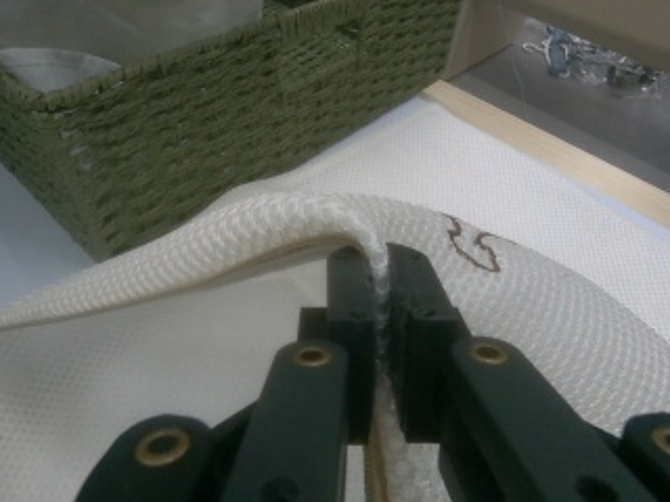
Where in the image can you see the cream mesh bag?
[287, 224]

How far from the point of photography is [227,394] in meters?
0.222

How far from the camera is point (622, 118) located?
61.39 inches

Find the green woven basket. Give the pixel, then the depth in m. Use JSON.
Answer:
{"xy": [235, 116], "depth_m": 0.274}

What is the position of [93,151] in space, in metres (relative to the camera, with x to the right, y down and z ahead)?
(-0.117, -0.048, 0.219)

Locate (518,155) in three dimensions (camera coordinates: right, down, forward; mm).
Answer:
(152, -79, 377)

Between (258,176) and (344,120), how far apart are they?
92 millimetres

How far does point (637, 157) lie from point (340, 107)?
1.446 m

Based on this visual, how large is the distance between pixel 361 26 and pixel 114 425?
289 millimetres

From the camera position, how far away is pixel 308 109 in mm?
323

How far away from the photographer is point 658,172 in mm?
1389

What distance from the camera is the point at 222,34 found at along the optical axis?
9.41 inches

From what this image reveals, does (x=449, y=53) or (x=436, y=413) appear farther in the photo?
(x=449, y=53)

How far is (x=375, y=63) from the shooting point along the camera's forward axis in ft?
1.166

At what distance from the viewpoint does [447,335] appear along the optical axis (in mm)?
78

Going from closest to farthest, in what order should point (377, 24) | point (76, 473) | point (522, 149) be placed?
point (76, 473) < point (377, 24) < point (522, 149)

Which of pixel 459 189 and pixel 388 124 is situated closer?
pixel 459 189

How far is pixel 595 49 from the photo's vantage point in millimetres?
1723

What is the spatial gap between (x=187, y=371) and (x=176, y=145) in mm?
123
